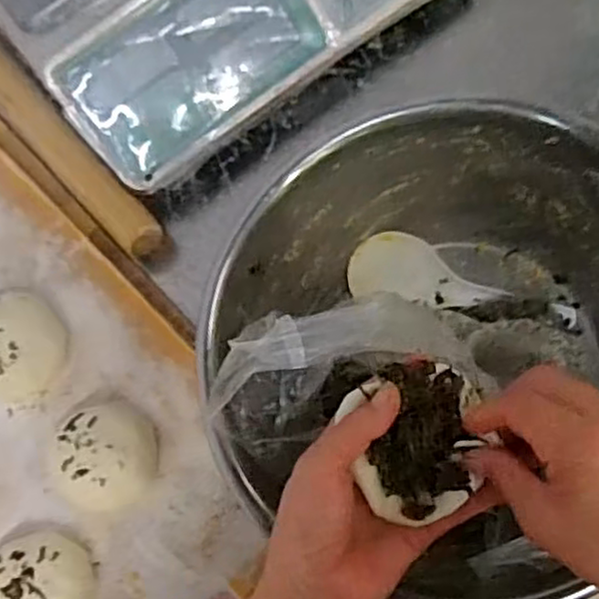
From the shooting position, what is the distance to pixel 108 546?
19.72 inches

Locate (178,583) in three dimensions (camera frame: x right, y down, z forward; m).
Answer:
(-0.086, 0.205, 0.489)

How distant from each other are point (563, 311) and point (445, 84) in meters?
0.215

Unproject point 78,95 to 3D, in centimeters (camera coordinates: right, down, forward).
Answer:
(-14.8, -13.6, 56.0)

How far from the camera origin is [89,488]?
48.1 centimetres

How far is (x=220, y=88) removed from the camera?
574mm

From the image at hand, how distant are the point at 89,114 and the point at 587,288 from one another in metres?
0.383

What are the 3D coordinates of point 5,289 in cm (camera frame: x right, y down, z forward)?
(-21.3, 0.0, 57.2)

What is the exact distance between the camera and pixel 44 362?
0.543 m

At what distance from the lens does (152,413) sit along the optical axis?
0.523 m

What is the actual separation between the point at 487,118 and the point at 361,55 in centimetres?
19.6

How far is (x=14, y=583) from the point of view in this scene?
47.3 centimetres

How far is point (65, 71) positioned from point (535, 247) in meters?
0.356

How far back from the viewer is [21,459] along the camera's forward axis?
540mm

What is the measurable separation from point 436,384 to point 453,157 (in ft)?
0.644

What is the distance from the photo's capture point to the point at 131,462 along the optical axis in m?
0.490

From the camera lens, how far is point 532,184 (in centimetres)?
48.2
